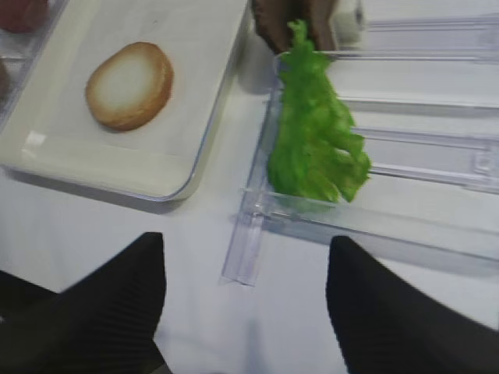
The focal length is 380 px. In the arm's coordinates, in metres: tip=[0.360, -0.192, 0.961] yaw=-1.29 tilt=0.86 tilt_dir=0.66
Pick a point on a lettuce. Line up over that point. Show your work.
Lettuce: at (320, 161)
Going straight down, the gripper lands at: (342, 296)
Error right in the image ≈ 0.002 m
Error up in the image ≈ 0.080 m
Image right, in the arm's axes = (cos(yaw), sin(yaw)) = (cos(-1.29), sin(-1.29)) = (0.277, -0.961)
Image up, in the arm's axes = (-sin(yaw), cos(yaw)) = (0.961, 0.277)
Move = error right × image right + error up × image up = 0.002 × (0.277, -0.961) + 0.080 × (0.961, 0.277) = (0.077, 0.020) m
New position = tip + move = (0.360, -0.192) + (0.077, 0.020) = (0.437, -0.172) m
Distance to move = √(0.077² + 0.020²) = 0.080 m
Lined up before the move (within 0.02 m)? 0.080 ≥ 0.02, so no
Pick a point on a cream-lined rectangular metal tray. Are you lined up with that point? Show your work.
Cream-lined rectangular metal tray: at (51, 136)
Going straight down, the gripper lands at: (342, 296)
Error right in the image ≈ -0.296 m
Error up in the image ≈ 0.177 m
Image right, in the arm's axes = (cos(yaw), sin(yaw)) = (cos(-1.29), sin(-1.29)) = (0.277, -0.961)
Image up, in the arm's axes = (-sin(yaw), cos(yaw)) = (0.961, 0.277)
Move = error right × image right + error up × image up = -0.296 × (0.277, -0.961) + 0.177 × (0.961, 0.277) = (0.088, 0.333) m
New position = tip + move = (0.360, -0.192) + (0.088, 0.333) = (0.448, 0.141) m
Distance to move = √(0.088² + 0.333²) = 0.344 m
Lined up (within 0.02 m)? 0.344 ≥ 0.02, so no
